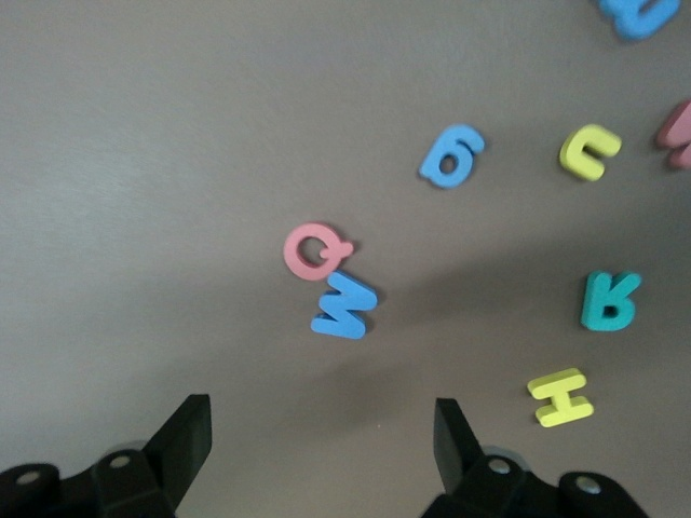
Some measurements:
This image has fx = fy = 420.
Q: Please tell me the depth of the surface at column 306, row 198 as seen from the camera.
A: Roughly 23.5 centimeters
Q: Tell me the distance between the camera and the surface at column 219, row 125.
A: Roughly 22.8 centimeters
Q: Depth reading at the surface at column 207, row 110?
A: Roughly 22.6 centimeters
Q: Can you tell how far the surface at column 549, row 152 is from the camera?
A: Roughly 22.4 centimeters
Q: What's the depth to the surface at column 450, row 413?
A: Roughly 13.8 centimeters
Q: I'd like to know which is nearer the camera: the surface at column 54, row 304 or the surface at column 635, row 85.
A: The surface at column 635, row 85
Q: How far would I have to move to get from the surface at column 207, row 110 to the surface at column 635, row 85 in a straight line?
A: Roughly 22.5 centimeters
